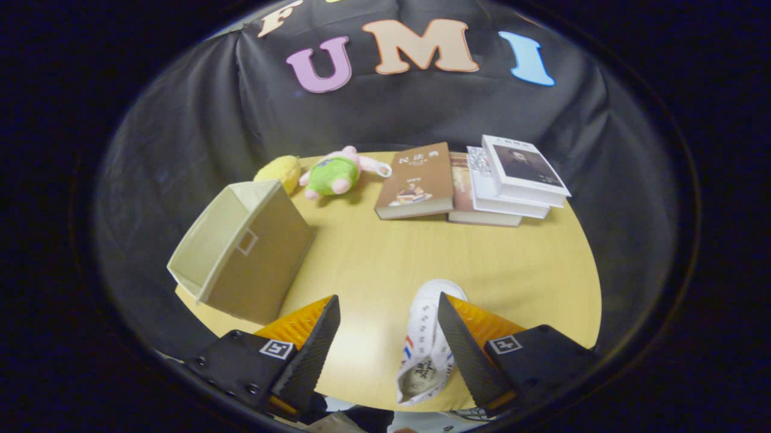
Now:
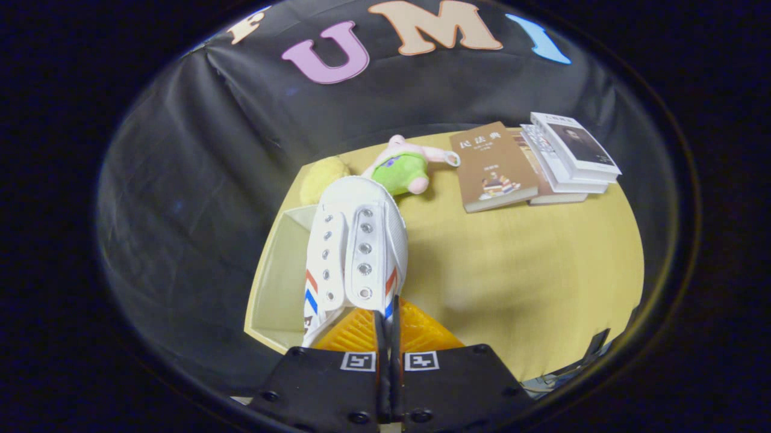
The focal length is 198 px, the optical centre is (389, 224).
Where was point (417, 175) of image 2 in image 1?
[341, 177]
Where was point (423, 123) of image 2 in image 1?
[385, 142]
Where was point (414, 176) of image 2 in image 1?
[338, 177]
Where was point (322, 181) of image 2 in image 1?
[273, 172]
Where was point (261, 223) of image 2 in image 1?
hidden
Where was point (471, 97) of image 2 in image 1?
[436, 120]
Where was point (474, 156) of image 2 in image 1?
[405, 169]
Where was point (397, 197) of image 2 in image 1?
[327, 197]
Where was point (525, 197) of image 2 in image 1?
[439, 210]
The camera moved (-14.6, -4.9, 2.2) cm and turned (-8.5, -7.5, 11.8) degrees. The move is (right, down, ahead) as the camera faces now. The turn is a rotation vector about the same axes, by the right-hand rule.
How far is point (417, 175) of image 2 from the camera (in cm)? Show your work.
Match in image 1: (341, 177)
Lens distortion: too large to triangulate
Estimated depth ~ 40.3 cm
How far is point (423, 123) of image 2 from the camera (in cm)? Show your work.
Match in image 1: (385, 142)
Lens distortion: too large to triangulate
Estimated depth ~ 67.3 cm
